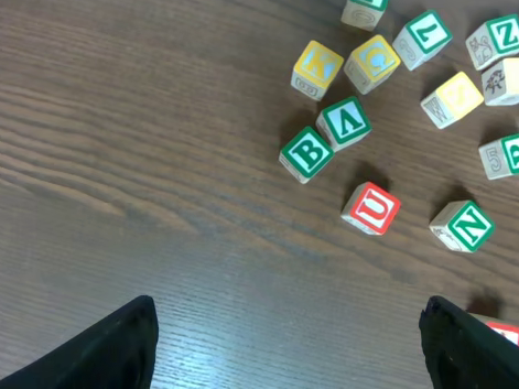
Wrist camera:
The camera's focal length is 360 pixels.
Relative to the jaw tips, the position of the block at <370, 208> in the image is higher.
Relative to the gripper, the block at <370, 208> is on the right.
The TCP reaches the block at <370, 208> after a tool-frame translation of 6.3 cm right, 5.7 cm down and 16.4 cm forward.
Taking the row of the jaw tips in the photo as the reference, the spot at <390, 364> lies below it.
